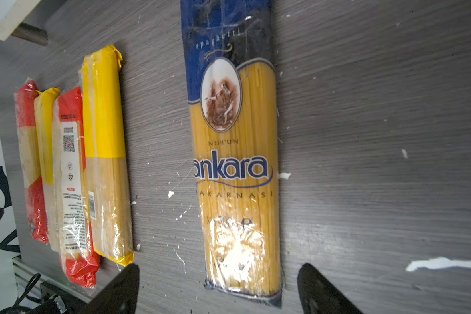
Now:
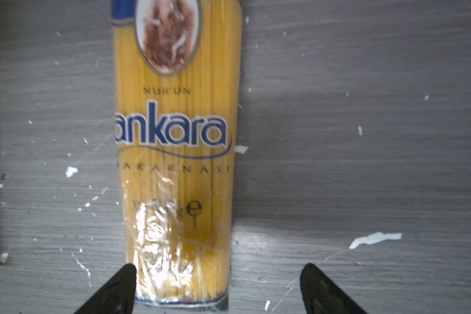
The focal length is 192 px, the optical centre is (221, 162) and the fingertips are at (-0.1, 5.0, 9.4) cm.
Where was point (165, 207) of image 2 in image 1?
[227, 222]
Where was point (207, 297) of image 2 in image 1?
[261, 292]
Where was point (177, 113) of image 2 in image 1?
[230, 157]
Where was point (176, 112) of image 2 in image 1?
[230, 156]
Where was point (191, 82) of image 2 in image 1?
[238, 135]
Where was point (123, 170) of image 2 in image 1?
[199, 195]
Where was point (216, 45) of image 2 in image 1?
[254, 105]
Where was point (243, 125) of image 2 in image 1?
[284, 156]
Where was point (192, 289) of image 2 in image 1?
[250, 284]
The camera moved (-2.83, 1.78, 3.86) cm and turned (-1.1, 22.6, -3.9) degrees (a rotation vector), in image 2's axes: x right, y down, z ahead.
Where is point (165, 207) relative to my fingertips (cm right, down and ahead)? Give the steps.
Match in image 1: (227, 222)
Lens distortion: small
With the camera's turn undone = (227, 222) rotated by (1.1, -22.6, 3.9) degrees = (144, 220)
Disparity in x = 144 - 165 = -21 px
Pixels from centre = 144 - 221 = -77 px
Depth = (focal length · move right - pixels from centre · move ahead) / disparity = (192 · (-2.83) - (-77) · 3.86) / (-21) = (-543.36 - (-297.22)) / (-21) = -246.14 / (-21) = 11.7 cm
Right of the camera = (x - centre x) · depth / focal length = (165 - 221) · 11.7 / 192 = -3.4 cm
Down from the camera = (y - centre y) · depth / focal length = (207 - 162) · 11.7 / 192 = 2.7 cm
From the fingertips = (right, down, depth) - fingertips = (-3.4, 2.7, 11.7) - (-0.1, 5.0, 9.4) = (-3.3, -2.3, 2.3) cm
Between the fingers? no
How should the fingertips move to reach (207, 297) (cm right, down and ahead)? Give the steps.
Match in image 1: (261, 292)
Lens distortion: small
With the camera's turn undone = (261, 292) rotated by (1.1, -22.6, 3.9) degrees = (175, 287)
Disparity in x = 175 - 207 = -32 px
Pixels from centre = 175 - 221 = -46 px
Depth = (focal length · move right - pixels from centre · move ahead) / disparity = (192 · (-2.83) - (-46) · 3.86) / (-32) = (-543.36 - (-177.56)) / (-32) = -365.8 / (-32) = 11.4 cm
Right of the camera ≈ -0.8 cm
Down from the camera ≈ 7.5 cm
From the fingertips = (right, down, depth) - fingertips = (-0.8, 7.5, 11.4) - (-0.1, 5.0, 9.4) = (-0.7, 2.5, 2.0) cm
Between the fingers? no
